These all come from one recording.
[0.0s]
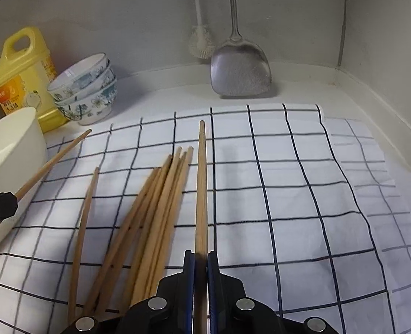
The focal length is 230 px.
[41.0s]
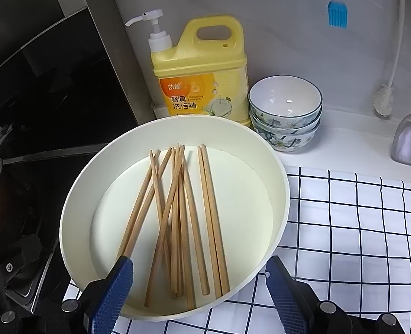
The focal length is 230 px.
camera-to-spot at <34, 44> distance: 29.2cm.
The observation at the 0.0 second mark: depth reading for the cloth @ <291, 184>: 21.5cm.
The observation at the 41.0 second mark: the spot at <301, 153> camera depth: 37.6cm.
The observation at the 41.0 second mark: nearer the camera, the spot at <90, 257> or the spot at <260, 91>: The spot at <90, 257>.
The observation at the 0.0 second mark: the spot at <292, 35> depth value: 36.3cm.
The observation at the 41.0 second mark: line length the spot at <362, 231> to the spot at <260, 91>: 26.5cm.
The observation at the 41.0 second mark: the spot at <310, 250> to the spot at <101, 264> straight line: 27.7cm.
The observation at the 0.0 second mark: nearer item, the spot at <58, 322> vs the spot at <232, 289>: The spot at <232, 289>.
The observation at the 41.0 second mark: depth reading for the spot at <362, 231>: 25.9cm.
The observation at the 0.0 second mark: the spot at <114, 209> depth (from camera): 21.3cm.
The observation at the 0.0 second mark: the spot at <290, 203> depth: 19.7cm.
